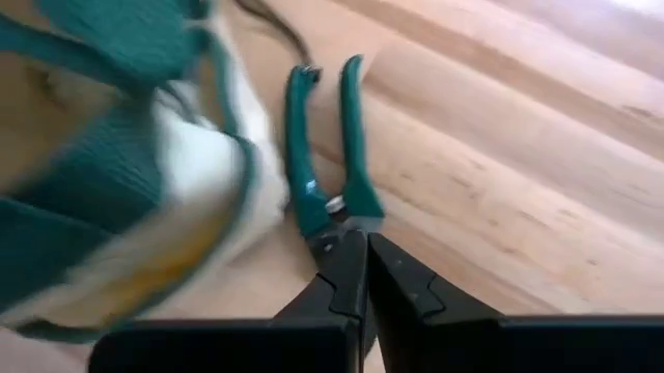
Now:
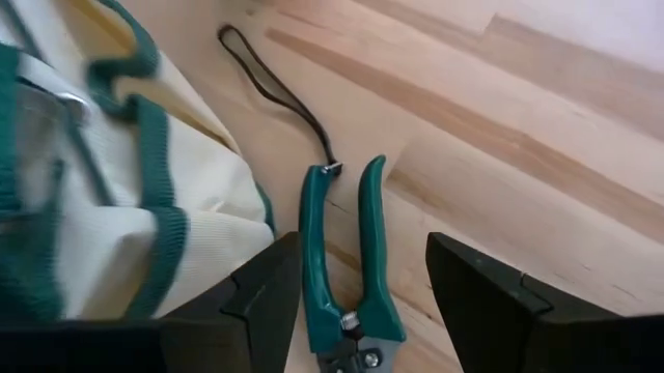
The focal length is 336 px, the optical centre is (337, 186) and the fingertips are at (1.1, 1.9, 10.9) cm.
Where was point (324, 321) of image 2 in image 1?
[311, 207]
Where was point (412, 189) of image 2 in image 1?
[385, 90]
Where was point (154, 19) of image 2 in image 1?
out of view
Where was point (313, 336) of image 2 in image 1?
[302, 221]
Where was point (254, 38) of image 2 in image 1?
out of view
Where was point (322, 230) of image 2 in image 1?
[305, 129]
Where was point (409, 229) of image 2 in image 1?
[383, 126]
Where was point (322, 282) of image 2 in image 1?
[308, 173]
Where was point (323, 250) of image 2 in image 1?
[307, 146]
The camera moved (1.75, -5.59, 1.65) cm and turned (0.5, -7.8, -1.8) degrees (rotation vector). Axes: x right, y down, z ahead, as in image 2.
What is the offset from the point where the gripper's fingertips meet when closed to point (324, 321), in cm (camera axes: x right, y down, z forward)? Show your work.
Same point in image 1: (311, 207)
Lens distortion: small
Corrected for the turn = (311, 207) rotated by (-0.5, 7.8, 1.8) degrees = (356, 210)
Disparity in y = 210 - 321 = -111 px
Pixels from centre = 210 - 186 = 24 px
Depth = (focal length × move down - pixels from centre × move ahead) / disparity = (336 × (-5.59) - 24 × 1.65) / (-111) = (-1878.24 - 39.6) / (-111) = -1917.84 / (-111) = 17.3 cm
Right of the camera = (x - centre x) × depth / focal length = (324 - 337) × 17.3 / 336 = -0.7 cm
Down from the camera = (y - centre y) × depth / focal length = (321 - 186) × 17.3 / 336 = 7.0 cm
From the fingertips = (right, down, depth) - fingertips = (-0.7, 7.0, 17.3) - (1.1, 1.9, 10.9) = (-1.8, 5.1, 6.4) cm
Between the fingers? no
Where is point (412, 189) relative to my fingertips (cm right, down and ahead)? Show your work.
Same point in image 1: (385, 90)
Lens distortion: small
Corrected for the turn = (385, 90) rotated by (-0.5, 7.8, 1.8) degrees = (436, 93)
Disparity in y = 93 - 189 = -96 px
Pixels from centre = 93 - 186 = -93 px
Depth = (focal length × move down - pixels from centre × move ahead) / disparity = (336 × (-5.59) - (-93) × 1.65) / (-96) = (-1878.24 - (-153.45)) / (-96) = -1724.79 / (-96) = 18.0 cm
Right of the camera = (x - centre x) × depth / focal length = (412 - 337) × 18.0 / 336 = 4.0 cm
Down from the camera = (y - centre y) × depth / focal length = (189 - 186) × 18.0 / 336 = 0.2 cm
From the fingertips = (right, down, depth) - fingertips = (4.0, 0.2, 18.0) - (1.1, 1.9, 10.9) = (2.9, -1.7, 7.1) cm
Between the fingers? no
